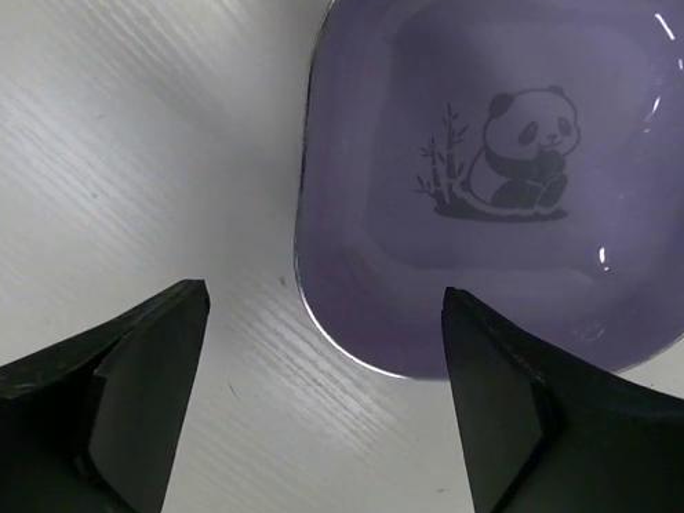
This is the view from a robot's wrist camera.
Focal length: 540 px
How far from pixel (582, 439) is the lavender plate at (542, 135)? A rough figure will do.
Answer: ~15 centimetres
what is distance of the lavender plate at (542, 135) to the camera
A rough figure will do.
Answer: ~19 centimetres
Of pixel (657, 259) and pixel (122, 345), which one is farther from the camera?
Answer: pixel (657, 259)
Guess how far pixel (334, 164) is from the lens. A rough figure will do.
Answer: ~18 centimetres
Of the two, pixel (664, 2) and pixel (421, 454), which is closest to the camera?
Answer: pixel (664, 2)
